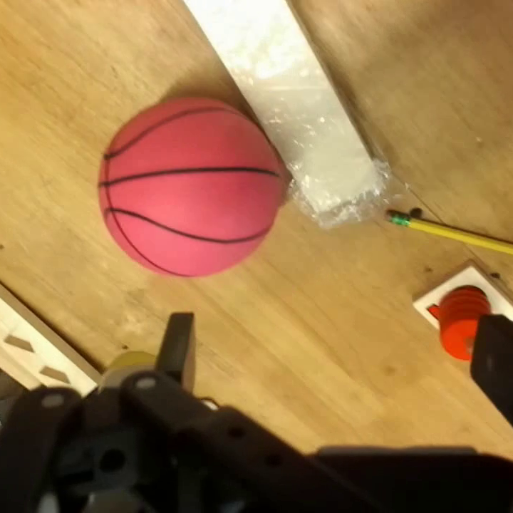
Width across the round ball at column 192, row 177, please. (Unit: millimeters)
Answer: 110 millimeters
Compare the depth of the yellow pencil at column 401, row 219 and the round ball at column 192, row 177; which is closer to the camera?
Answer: the round ball
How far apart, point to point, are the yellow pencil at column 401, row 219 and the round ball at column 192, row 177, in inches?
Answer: 6.7 inches
